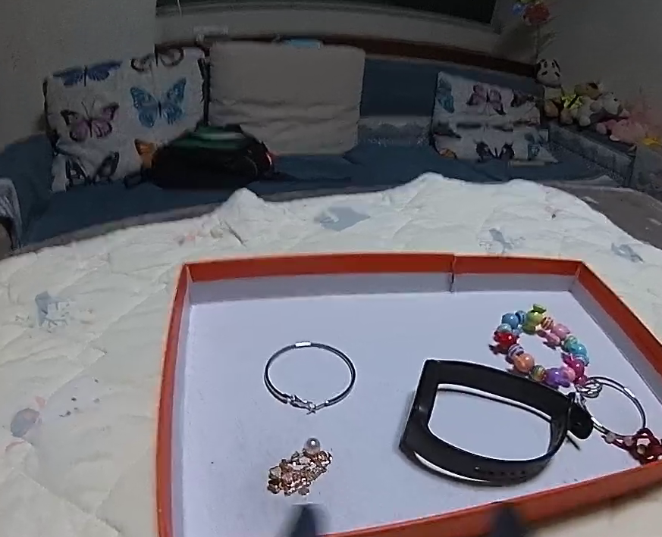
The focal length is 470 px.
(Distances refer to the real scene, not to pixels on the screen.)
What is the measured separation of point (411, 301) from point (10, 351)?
28.1 cm

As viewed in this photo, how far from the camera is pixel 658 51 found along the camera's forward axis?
167.2 cm

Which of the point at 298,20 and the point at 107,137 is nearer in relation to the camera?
the point at 107,137

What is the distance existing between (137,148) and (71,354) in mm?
1477

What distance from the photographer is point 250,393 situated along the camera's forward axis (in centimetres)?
23.4

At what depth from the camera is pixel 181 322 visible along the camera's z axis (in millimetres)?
257

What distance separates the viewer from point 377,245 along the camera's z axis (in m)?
0.386

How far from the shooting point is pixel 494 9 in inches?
107.10

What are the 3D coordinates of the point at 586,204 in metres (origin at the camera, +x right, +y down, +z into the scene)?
(0.348, -0.107, 0.584)

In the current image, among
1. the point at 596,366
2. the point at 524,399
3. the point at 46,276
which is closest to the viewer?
the point at 524,399

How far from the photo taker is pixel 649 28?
1.686m

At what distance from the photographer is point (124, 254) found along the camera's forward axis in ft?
1.204

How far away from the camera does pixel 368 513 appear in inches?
6.93

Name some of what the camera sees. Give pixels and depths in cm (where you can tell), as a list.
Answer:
- black watch band [485, 430]
- candy-bead bracelet [538, 339]
- silver hoop [309, 377]
- orange tray [330, 263]: 30.8 cm

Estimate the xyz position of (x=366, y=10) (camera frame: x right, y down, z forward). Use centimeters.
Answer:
(13.3, -151.6, 239.7)

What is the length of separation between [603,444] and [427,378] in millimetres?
111

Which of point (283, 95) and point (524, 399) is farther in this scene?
point (283, 95)

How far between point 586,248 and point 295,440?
1.158ft
